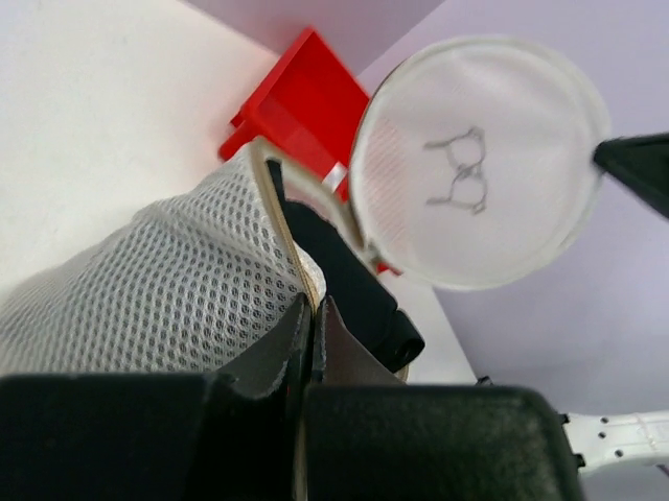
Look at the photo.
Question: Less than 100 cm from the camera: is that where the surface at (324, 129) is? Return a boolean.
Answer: True

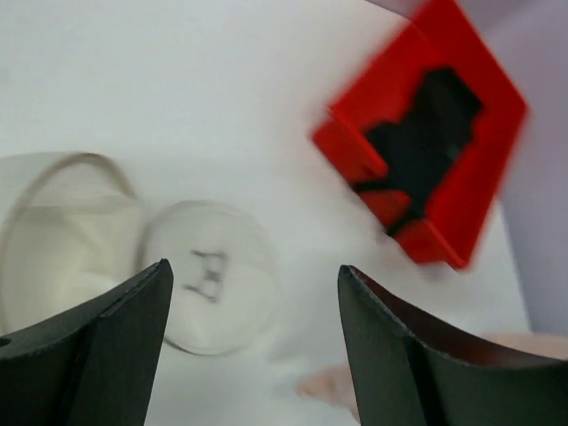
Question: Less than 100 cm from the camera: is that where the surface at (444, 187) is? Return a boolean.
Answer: True

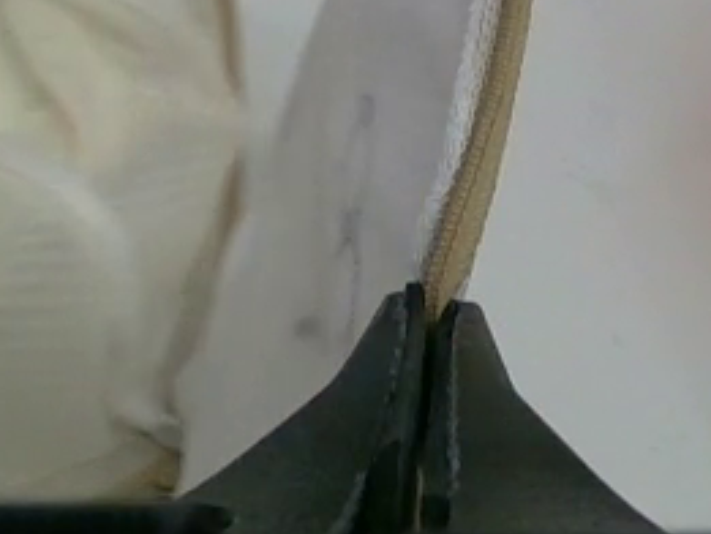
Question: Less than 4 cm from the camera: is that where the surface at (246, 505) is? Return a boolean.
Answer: False

